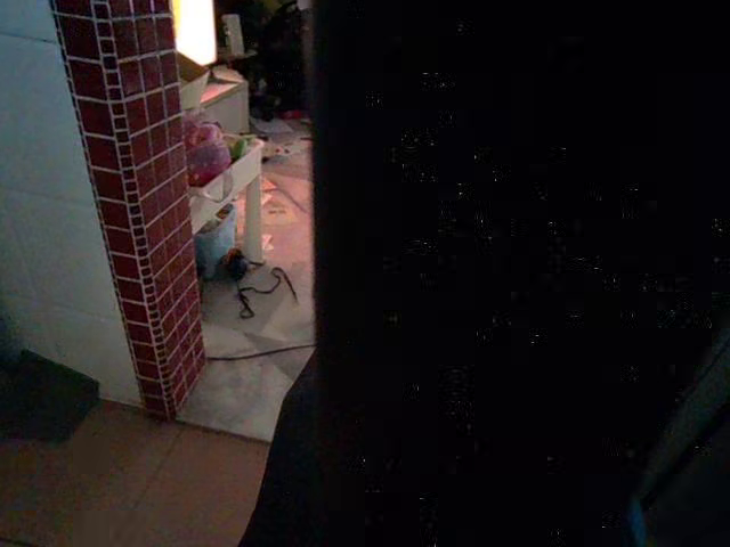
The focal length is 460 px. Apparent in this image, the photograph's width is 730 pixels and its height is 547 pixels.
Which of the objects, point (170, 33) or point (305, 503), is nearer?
point (305, 503)

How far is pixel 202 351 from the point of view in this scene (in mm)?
1045

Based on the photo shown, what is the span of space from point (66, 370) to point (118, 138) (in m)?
0.602

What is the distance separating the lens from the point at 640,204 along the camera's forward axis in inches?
2.29

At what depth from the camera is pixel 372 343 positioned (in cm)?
6.5

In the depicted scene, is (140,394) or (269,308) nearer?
(140,394)

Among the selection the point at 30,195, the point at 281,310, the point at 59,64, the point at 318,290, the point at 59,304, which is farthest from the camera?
the point at 281,310

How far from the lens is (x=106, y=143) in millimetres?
632

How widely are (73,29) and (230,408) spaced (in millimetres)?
733

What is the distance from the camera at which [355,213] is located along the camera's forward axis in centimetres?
6.0

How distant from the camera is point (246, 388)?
1.041 meters

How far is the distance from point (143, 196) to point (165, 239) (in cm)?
11.1

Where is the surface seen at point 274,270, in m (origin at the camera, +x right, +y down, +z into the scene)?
(-0.285, 0.011, 1.440)

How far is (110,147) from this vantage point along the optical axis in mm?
634

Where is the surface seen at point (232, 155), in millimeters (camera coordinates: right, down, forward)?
(-333, -277, 1151)

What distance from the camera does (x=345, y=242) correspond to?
6.1cm

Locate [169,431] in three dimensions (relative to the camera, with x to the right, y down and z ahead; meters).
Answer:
(-0.402, 0.336, 0.943)

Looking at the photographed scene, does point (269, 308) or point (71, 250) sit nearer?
point (71, 250)

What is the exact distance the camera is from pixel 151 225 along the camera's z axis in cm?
73.1

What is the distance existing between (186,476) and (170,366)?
0.683 ft

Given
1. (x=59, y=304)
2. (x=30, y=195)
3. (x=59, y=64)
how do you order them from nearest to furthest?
(x=59, y=64) → (x=30, y=195) → (x=59, y=304)

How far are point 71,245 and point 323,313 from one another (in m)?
0.858

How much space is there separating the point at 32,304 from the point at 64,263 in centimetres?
16.2
